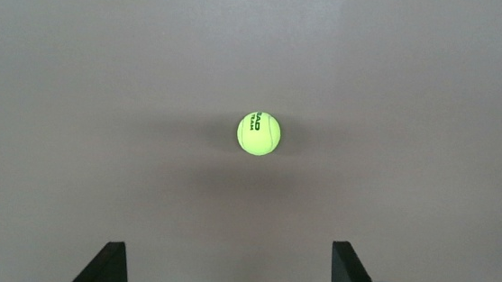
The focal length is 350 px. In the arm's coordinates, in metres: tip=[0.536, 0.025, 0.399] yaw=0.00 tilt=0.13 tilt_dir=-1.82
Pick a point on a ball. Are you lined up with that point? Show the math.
Ball: pixel (259, 133)
Spot straight below the gripper: (254, 100)
Offset right in the picture ≈ 0.008 m
Offset up in the picture ≈ -0.036 m
Picture right, in the arm's axes = (cos(yaw), sin(yaw)) = (cos(0.00), sin(0.00)) = (1.000, 0.000)
Picture up, in the arm's axes = (-sin(yaw), cos(yaw)) = (0.000, 1.000)
Move = offset right × picture right + offset up × picture up = 0.008 × (1.000, 0.000) + (-0.036) × (0.000, 1.000) = (0.008, -0.036) m
Target = tip + move = (0.536, 0.025) + (0.008, -0.036) = (0.544, -0.011) m
Length of the move = √(0.008² + (-0.036)²) = 0.037 m
Lined up (within 0.02 m)? 0.037 ≥ 0.02, so no
